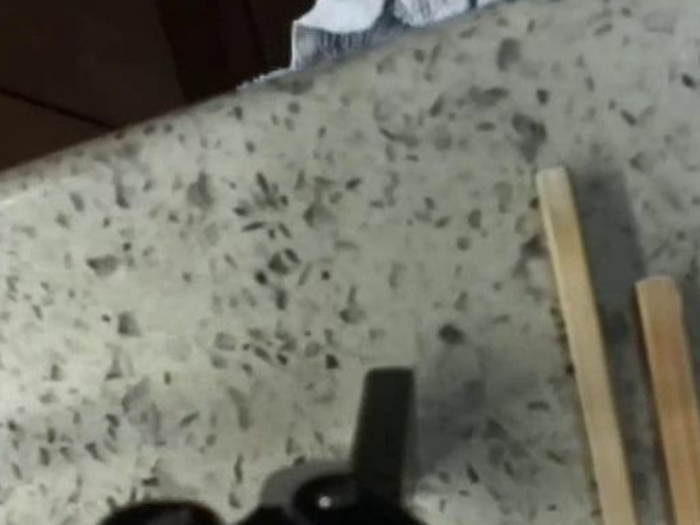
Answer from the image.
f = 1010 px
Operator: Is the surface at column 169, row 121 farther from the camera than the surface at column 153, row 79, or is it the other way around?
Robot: The surface at column 153, row 79, I'd say.
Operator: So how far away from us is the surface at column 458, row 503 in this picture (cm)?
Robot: Depth: 16.1 cm.
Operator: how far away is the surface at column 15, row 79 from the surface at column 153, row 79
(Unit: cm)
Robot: About 26.1 cm.
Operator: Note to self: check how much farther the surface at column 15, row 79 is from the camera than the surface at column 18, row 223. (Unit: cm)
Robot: The surface at column 15, row 79 is 52.4 cm farther back.
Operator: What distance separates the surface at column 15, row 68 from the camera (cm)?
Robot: I'd say 71.4 cm.
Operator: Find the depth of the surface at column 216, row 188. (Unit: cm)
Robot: The camera is 17.4 cm from the surface at column 216, row 188.
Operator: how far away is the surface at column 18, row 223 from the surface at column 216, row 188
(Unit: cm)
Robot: Estimated: 3.7 cm.
